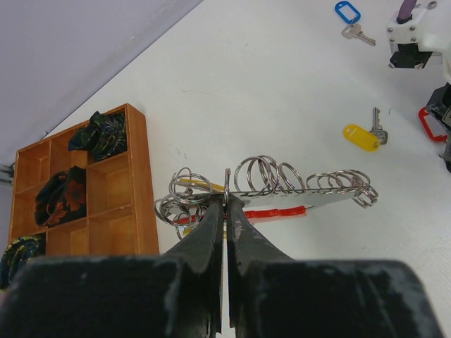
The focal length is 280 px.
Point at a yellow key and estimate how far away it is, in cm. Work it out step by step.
Location: (354, 133)
Opposite edges: (344, 128), (378, 147)
Size in pixels = √((378 - 344)² + (147 - 128)²) = 39 px
Physical size ≈ 4.8 cm
Depth = focal length · physical size / size in pixels = 280 · 4.8 / 39 = 34.5 cm
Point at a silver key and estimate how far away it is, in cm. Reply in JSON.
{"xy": [376, 130], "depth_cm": 35.1}
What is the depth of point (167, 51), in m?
0.520
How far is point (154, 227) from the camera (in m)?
0.420
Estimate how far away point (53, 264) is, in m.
0.033
